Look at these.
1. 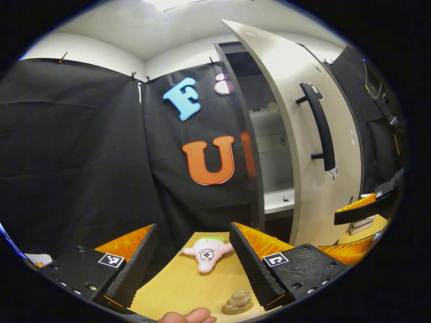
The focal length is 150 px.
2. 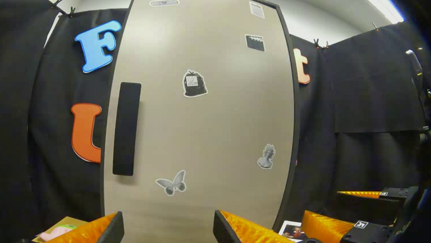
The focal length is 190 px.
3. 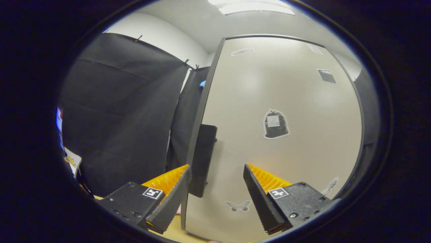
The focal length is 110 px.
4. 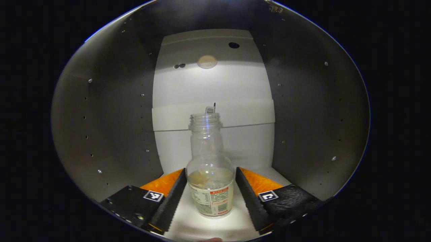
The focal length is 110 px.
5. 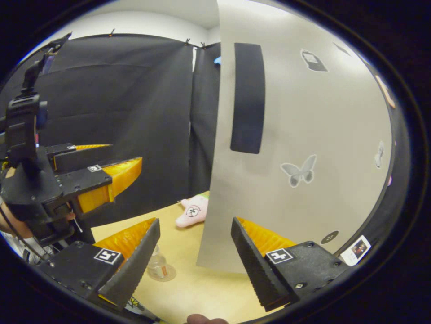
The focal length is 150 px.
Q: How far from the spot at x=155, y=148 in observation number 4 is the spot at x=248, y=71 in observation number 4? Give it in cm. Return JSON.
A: {"value_cm": 38.0}
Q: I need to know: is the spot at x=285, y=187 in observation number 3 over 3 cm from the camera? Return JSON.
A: {"value": true}
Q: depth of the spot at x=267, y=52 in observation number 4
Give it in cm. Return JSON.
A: {"value_cm": 23.0}
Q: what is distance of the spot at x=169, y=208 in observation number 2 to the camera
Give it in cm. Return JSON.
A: {"value_cm": 30.1}
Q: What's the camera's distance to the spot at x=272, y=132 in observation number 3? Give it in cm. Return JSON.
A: {"value_cm": 15.8}
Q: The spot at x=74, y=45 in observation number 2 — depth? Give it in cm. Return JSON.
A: {"value_cm": 71.3}
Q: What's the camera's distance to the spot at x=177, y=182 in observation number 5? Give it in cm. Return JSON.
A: {"value_cm": 100.9}
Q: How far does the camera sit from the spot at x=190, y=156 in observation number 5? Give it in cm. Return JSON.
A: {"value_cm": 105.6}
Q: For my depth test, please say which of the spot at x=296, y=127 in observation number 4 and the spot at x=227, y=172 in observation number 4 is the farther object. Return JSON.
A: {"value": "spot at x=296, y=127 in observation number 4"}
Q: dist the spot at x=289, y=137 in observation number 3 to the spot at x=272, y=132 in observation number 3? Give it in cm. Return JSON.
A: {"value_cm": 3.1}
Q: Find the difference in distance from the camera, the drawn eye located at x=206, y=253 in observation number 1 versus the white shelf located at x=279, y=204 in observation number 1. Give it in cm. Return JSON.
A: {"value_cm": 11.2}
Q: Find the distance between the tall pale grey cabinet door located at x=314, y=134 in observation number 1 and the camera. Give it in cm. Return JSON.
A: {"value_cm": 31.3}
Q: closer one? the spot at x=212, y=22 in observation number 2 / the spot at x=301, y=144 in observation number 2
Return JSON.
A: {"value": "spot at x=212, y=22 in observation number 2"}
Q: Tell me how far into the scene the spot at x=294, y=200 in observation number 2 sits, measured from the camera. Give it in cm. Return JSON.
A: {"value_cm": 87.8}
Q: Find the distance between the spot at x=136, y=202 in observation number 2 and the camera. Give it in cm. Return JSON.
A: {"value_cm": 28.2}
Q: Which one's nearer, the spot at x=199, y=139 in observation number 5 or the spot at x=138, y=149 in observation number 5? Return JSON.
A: {"value": "spot at x=138, y=149 in observation number 5"}
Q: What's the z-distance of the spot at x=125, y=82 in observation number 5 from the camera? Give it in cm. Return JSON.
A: {"value_cm": 62.5}
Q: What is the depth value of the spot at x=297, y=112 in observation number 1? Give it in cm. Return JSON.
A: {"value_cm": 31.7}
